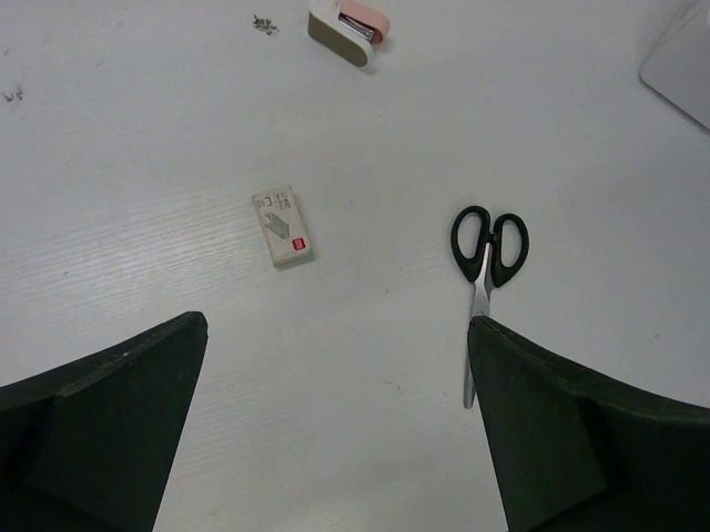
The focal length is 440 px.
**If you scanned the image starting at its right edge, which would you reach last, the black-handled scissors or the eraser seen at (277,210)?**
the eraser

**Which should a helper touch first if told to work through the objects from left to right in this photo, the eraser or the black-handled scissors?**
the eraser

